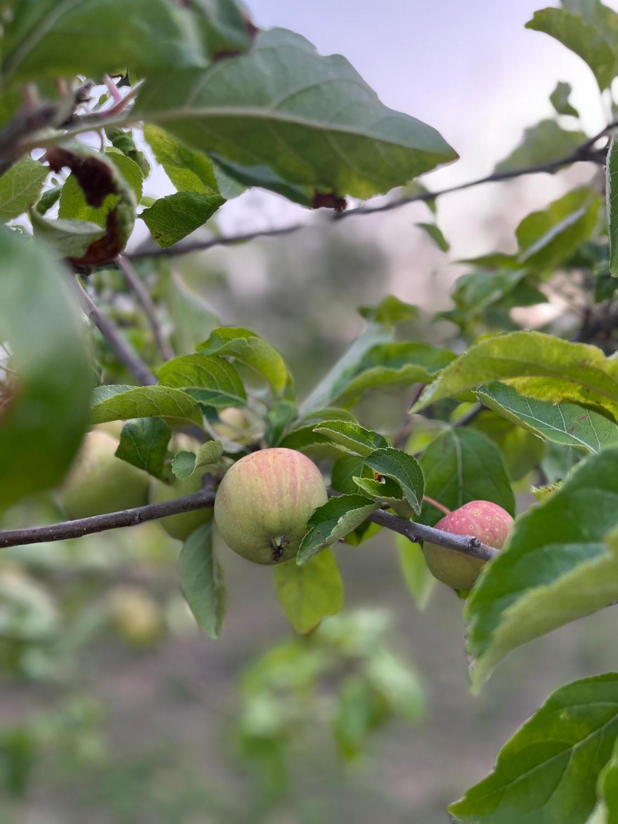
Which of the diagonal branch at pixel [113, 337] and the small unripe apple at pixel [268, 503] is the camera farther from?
The diagonal branch.

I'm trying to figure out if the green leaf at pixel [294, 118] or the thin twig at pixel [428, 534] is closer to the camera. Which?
The green leaf.

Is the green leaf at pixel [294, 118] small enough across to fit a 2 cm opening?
No.

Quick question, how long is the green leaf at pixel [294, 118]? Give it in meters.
0.100 m.

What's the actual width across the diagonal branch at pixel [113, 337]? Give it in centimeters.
0.8 cm.

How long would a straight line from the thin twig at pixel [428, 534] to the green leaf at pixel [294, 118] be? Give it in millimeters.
154 mm.

